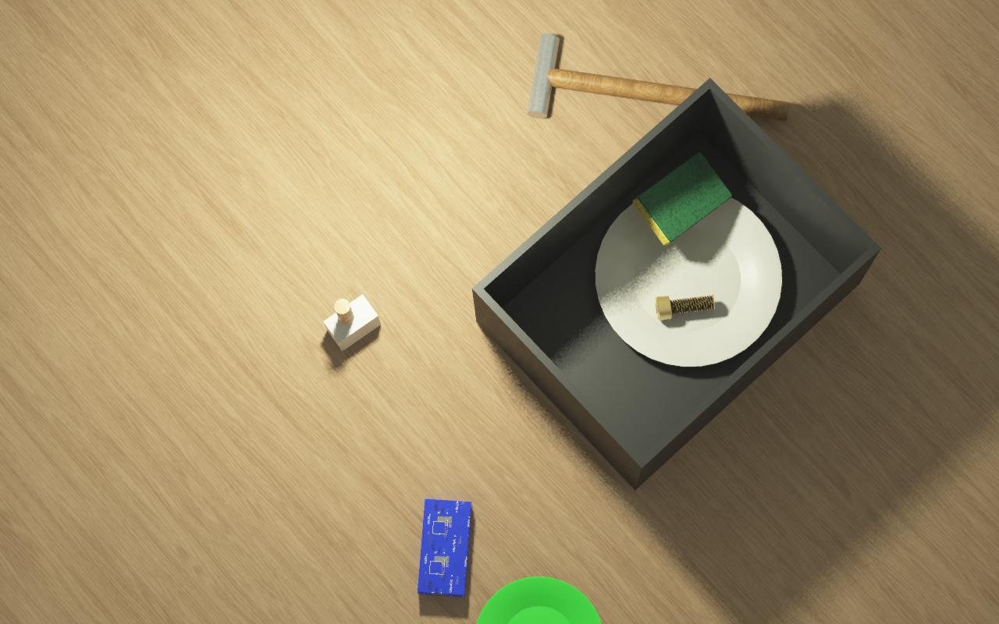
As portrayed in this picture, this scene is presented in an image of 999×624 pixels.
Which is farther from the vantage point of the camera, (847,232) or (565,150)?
(565,150)

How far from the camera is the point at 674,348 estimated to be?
2.541 m

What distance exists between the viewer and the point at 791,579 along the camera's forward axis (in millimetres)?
2483

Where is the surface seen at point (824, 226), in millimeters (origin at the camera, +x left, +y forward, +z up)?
(-408, 2489, 107)

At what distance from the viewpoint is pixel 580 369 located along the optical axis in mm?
2551

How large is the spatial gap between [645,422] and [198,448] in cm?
57.2

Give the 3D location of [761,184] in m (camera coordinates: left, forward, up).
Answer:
(-0.340, 2.572, 0.166)

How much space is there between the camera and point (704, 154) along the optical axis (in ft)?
8.590

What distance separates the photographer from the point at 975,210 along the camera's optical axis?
2.595 metres

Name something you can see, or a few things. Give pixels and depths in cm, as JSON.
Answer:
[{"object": "sponge", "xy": [682, 198], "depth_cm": 253.6}, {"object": "plate", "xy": [686, 270], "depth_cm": 257.6}]

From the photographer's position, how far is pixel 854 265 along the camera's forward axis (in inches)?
94.67

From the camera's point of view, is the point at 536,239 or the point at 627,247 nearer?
the point at 536,239

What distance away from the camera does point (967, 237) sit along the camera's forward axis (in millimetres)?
2587

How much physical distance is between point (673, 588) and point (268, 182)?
0.749 m

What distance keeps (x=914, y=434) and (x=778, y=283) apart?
25.7cm

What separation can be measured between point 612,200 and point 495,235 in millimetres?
164

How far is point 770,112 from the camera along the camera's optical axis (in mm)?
2610
